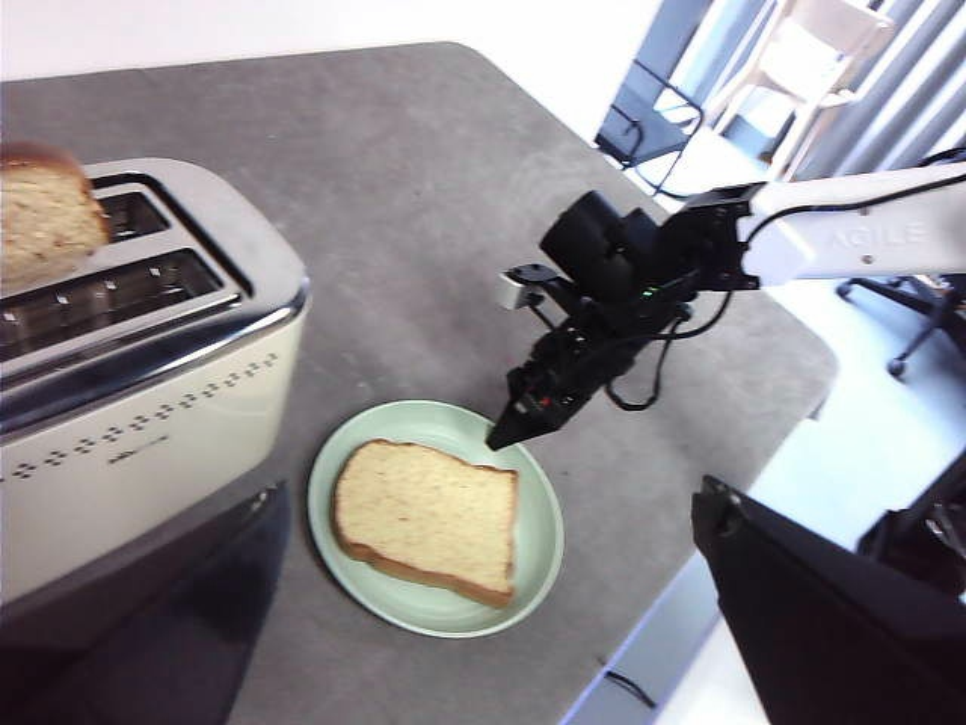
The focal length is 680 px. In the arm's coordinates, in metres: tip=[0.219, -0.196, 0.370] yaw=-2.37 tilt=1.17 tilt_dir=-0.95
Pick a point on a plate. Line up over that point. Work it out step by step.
Plate: at (325, 500)
Where the gripper would land: below the image
Error right in the image ≈ -0.016 m
Error up in the image ≈ 0.216 m
Image right, in the arm's axes = (cos(yaw), sin(yaw)) = (cos(-2.37), sin(-2.37)) = (-0.717, -0.697)
Image up, in the arm's axes = (-sin(yaw), cos(yaw)) = (0.697, -0.717)
Move = error right × image right + error up × image up = -0.016 × (-0.717, -0.697) + 0.216 × (0.697, -0.717) = (0.162, -0.144) m
New position = tip + move = (0.219, -0.196) + (0.162, -0.144) = (0.381, -0.340) m
Distance to move = √(0.162² + (-0.144)²) = 0.217 m
Lined up before the move (within 0.02 m)? 0.217 ≥ 0.02, so no
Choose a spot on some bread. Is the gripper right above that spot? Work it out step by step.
Bread: at (426, 515)
Where the gripper would land: below the image
Error right in the image ≈ 0.059 m
Error up in the image ≈ 0.212 m
Image right, in the arm's axes = (cos(yaw), sin(yaw)) = (cos(-2.37), sin(-2.37)) = (-0.717, -0.697)
Image up, in the arm's axes = (-sin(yaw), cos(yaw)) = (0.697, -0.717)
Move = error right × image right + error up × image up = 0.059 × (-0.717, -0.697) + 0.212 × (0.697, -0.717) = (0.105, -0.193) m
New position = tip + move = (0.219, -0.196) + (0.105, -0.193) = (0.324, -0.389) m
Distance to move = √(0.105² + (-0.193)²) = 0.220 m
Lined up (within 0.02 m)? 0.220 ≥ 0.02, so no
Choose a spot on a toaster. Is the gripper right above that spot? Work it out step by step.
Toaster: at (138, 393)
Where the gripper would land: below the image
Error right in the image ≈ -0.120 m
Error up in the image ≈ 0.153 m
Image right, in the arm's axes = (cos(yaw), sin(yaw)) = (cos(-2.37), sin(-2.37)) = (-0.717, -0.697)
Image up, in the arm's axes = (-sin(yaw), cos(yaw)) = (0.697, -0.717)
Move = error right × image right + error up × image up = -0.120 × (-0.717, -0.697) + 0.153 × (0.697, -0.717) = (0.193, -0.026) m
New position = tip + move = (0.219, -0.196) + (0.193, -0.026) = (0.412, -0.222) m
Distance to move = √(0.193² + (-0.026)²) = 0.195 m
Lined up (within 0.02 m)? 0.195 ≥ 0.02, so no
